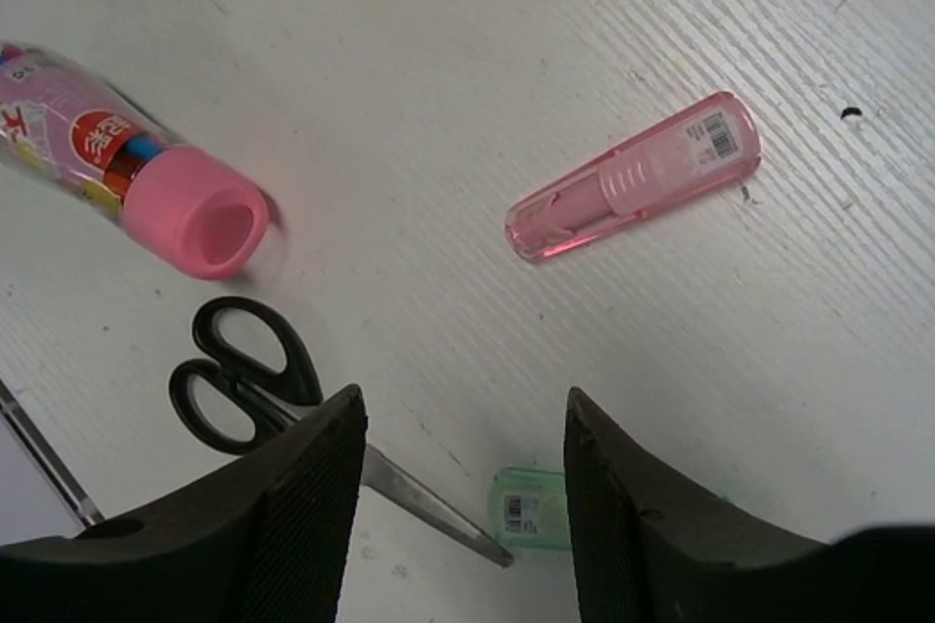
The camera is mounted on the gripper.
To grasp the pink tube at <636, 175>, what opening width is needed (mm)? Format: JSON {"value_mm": 25}
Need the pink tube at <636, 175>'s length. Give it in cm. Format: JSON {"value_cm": 9}
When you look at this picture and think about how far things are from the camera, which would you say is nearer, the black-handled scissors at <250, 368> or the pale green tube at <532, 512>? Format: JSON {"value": "pale green tube"}
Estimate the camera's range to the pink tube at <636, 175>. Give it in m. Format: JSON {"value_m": 0.22}
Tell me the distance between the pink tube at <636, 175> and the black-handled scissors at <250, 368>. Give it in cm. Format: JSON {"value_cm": 17}
